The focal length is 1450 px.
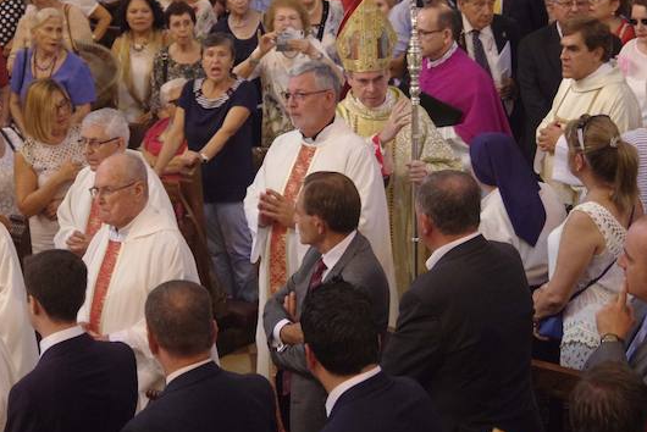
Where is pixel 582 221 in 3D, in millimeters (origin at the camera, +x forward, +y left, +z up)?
(5314, -940, -20)

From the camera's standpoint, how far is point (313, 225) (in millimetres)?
5129

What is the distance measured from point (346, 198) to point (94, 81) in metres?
4.28

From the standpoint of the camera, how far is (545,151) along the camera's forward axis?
7.34m

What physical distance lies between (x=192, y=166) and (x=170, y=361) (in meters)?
3.91

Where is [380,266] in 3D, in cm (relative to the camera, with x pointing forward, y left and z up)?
(518, -20, -18)

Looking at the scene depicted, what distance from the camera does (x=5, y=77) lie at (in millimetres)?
9390

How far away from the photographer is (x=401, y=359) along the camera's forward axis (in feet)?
14.9

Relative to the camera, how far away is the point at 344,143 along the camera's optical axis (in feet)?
21.4

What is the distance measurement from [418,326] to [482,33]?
4833 mm

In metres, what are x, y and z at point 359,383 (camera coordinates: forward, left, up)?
(3.90, -0.10, -0.45)

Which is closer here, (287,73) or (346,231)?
(346,231)

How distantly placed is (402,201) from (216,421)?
3.43 meters

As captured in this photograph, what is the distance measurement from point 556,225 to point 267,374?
4.70 feet

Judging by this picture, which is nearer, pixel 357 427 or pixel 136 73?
pixel 357 427

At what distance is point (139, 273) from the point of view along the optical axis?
582 centimetres

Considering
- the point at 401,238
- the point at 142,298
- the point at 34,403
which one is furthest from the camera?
the point at 401,238

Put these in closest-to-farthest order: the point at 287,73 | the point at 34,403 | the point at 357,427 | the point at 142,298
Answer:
the point at 357,427 < the point at 34,403 < the point at 142,298 < the point at 287,73

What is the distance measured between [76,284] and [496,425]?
4.66 ft

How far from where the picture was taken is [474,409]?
460 cm

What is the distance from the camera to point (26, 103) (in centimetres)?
765

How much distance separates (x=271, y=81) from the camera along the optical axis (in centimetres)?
894

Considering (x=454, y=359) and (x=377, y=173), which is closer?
(x=454, y=359)
